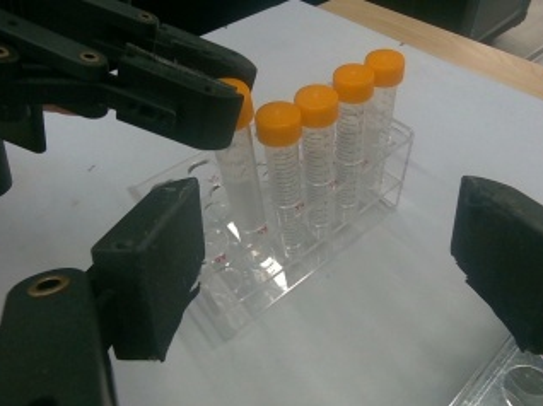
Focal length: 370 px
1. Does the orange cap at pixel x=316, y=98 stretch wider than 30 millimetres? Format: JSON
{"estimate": false}
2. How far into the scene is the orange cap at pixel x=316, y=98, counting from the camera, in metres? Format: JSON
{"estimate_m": 0.170}
